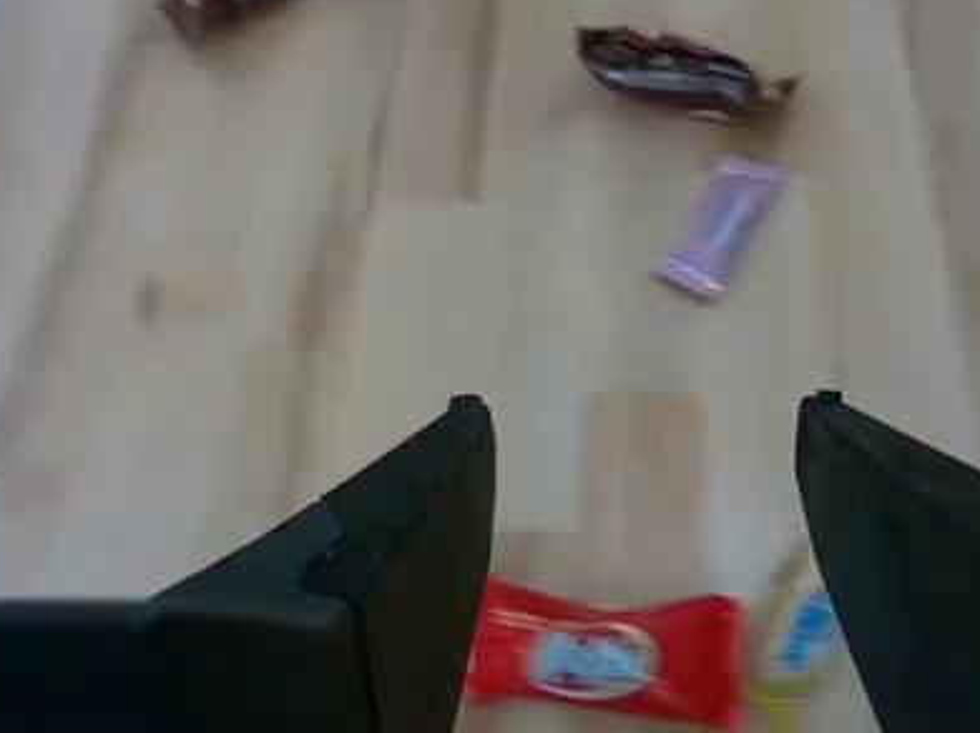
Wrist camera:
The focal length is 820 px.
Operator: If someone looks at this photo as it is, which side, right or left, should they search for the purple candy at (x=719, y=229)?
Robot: right
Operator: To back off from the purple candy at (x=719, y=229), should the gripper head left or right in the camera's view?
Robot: left
